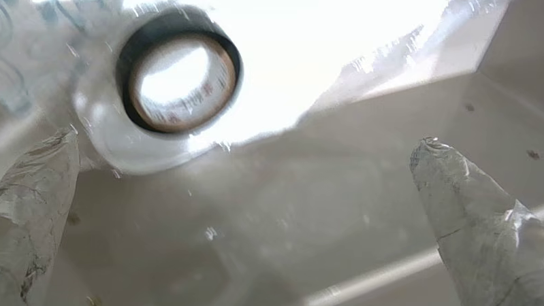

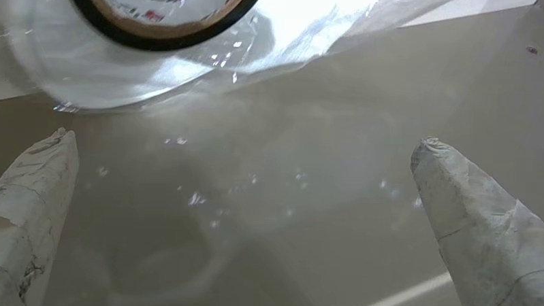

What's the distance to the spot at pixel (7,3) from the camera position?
5.1 inches.
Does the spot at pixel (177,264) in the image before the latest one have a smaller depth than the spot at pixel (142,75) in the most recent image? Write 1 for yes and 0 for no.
0
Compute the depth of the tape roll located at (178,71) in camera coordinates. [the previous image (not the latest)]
8.5 inches.
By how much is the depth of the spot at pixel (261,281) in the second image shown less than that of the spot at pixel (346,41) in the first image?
4.6 inches.
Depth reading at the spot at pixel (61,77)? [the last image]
6.3 inches.
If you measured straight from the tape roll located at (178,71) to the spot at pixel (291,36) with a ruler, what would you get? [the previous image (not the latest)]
3.1 inches.
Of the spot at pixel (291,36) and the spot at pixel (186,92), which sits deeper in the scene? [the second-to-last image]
The spot at pixel (291,36).
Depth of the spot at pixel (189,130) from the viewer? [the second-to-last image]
9.3 inches.
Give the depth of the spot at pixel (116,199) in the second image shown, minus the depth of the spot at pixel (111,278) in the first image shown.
-2.5 inches.
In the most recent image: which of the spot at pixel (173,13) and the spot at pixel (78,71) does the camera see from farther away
The spot at pixel (78,71).
